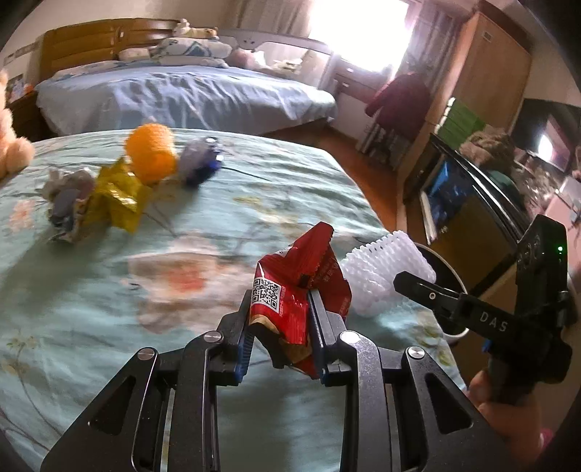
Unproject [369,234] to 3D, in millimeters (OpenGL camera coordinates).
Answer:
(111, 5, -265)

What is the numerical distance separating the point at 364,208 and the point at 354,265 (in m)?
0.168

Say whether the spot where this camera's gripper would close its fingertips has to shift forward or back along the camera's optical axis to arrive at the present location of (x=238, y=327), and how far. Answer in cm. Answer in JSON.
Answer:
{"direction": "back", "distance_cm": 4.9}

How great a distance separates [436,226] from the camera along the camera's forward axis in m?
0.771

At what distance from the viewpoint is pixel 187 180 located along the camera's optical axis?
23.6 cm

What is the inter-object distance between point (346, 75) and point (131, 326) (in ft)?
9.375

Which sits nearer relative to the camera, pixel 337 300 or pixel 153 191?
pixel 337 300

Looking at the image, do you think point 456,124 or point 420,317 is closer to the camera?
point 420,317

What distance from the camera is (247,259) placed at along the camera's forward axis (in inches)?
7.62

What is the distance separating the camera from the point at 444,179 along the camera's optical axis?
0.872m

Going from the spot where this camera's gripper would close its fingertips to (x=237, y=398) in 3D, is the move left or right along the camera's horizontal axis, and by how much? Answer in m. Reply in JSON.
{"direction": "left", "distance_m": 0.026}

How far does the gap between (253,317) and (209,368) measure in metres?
0.028

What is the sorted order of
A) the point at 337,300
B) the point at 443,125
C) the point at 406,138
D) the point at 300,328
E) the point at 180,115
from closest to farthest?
the point at 300,328 < the point at 337,300 < the point at 180,115 < the point at 443,125 < the point at 406,138

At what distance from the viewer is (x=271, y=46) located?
1571mm

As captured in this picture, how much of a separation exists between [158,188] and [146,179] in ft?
0.062

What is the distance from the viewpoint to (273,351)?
0.088 meters

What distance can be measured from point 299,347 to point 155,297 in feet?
0.375

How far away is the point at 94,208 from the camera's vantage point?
0.147 meters

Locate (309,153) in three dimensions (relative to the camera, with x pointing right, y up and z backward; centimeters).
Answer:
(5.6, 16.2, -40.6)

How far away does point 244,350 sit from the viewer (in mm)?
74

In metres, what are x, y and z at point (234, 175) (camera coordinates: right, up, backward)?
(-0.060, 0.084, -0.284)

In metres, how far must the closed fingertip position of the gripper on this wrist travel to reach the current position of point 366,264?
0.085

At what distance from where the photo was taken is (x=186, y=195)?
9.11 inches

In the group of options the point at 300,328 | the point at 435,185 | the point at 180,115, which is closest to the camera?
the point at 300,328

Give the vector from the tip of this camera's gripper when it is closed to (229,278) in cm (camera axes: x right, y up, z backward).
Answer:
(-4.0, 0.3, -4.4)

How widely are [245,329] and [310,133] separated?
1673mm

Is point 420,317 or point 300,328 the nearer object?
point 300,328
